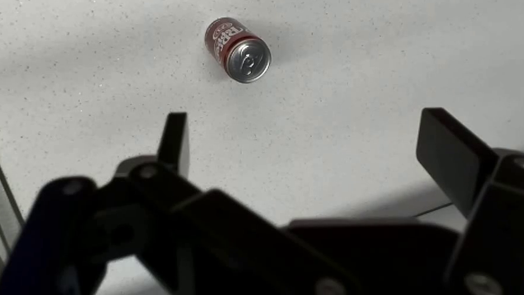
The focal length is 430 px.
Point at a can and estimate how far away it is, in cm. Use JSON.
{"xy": [239, 49], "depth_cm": 48.4}
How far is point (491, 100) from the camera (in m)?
0.769
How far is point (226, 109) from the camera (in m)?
0.626
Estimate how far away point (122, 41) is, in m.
0.545
